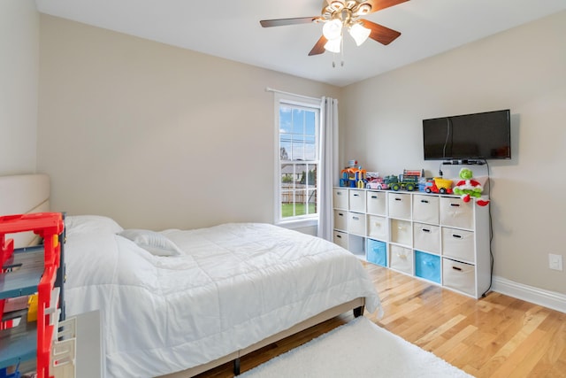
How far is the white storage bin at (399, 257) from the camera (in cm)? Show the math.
Opposite edges: (401, 246), (401, 272)
Real size: about 32.4 cm
Size in pixels = 272 - 246 = 26 px
Focal length: about 260 px
Distance from the camera = focal length * real size / size in pixels = 260 * 32.4 / 26 = 324.0 cm
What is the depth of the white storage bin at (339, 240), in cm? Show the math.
Opposite edges: (334, 230), (346, 248)
Real size: about 33.6 cm
Size in pixels = sqrt((346 - 334)^2 + (248 - 230)^2) = 22 px
Distance from the camera = focal length * real size / size in pixels = 260 * 33.6 / 22 = 397.1 cm
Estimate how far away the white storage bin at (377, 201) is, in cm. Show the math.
Opposite edges: (376, 191), (376, 214)
Real size: about 30.6 cm
Size in pixels = 214 - 191 = 23 px
Distance from the camera = focal length * real size / size in pixels = 260 * 30.6 / 23 = 345.9 cm
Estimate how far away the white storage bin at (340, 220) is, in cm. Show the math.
Opposite edges: (340, 210), (340, 230)
Real size: about 30.3 cm
Size in pixels = 230 - 210 = 20 px
Distance from the camera = focal length * real size / size in pixels = 260 * 30.3 / 20 = 393.9 cm
